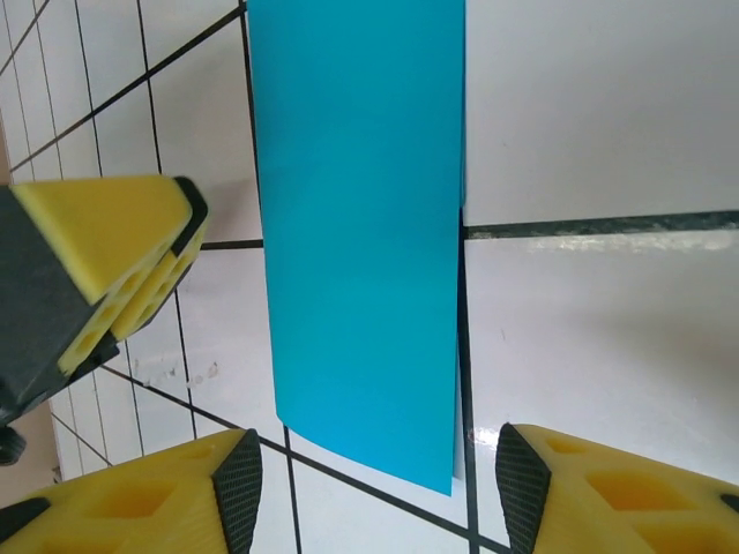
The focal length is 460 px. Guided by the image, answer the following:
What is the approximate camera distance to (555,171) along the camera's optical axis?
116mm

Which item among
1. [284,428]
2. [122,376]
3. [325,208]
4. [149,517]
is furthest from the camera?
[122,376]

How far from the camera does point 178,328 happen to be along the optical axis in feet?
0.920

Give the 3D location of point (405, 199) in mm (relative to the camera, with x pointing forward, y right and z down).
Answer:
(149, 12, -27)

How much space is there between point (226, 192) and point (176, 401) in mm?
157

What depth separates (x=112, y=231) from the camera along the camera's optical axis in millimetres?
124

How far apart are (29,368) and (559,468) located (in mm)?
132

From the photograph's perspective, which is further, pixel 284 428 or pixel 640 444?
pixel 284 428

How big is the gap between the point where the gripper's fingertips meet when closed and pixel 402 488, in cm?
8.8

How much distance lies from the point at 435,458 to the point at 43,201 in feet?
0.457

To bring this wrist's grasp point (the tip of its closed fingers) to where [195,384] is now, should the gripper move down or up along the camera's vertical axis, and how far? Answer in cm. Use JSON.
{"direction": "down", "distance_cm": 2.8}

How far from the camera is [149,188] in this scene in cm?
13.3

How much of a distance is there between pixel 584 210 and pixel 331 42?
4.18 inches

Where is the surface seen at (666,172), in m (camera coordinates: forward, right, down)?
(0.100, 0.066, -0.024)

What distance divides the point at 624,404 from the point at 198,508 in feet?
0.329

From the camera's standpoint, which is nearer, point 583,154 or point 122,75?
point 583,154

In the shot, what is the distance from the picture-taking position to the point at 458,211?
0.447ft

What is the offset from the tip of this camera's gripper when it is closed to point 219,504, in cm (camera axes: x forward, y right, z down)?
(-2.1, -2.6, 0.1)

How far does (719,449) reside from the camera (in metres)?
0.100

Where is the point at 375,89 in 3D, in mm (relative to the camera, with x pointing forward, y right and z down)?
(151, 2, -64)

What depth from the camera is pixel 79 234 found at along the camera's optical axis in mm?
118

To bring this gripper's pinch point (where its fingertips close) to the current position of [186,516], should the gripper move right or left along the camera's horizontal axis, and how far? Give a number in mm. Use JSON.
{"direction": "left", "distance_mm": 27}

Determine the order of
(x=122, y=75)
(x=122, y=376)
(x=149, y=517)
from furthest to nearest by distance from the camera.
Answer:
(x=122, y=376)
(x=122, y=75)
(x=149, y=517)

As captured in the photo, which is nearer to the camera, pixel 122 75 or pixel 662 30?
pixel 662 30

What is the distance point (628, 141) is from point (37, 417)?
712mm

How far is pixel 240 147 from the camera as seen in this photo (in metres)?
0.208

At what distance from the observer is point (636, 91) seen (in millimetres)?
101
